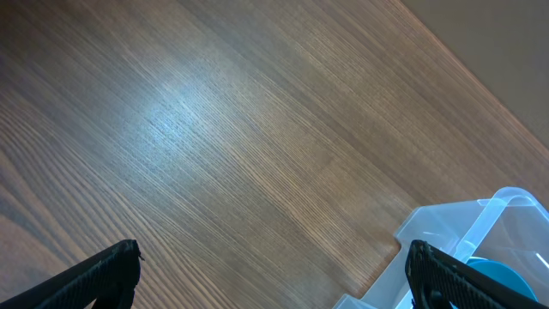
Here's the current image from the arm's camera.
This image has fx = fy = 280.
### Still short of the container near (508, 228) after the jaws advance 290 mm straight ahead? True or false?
false

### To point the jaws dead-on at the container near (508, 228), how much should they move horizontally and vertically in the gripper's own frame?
You'd move 10.4 in right and 5.5 in down.

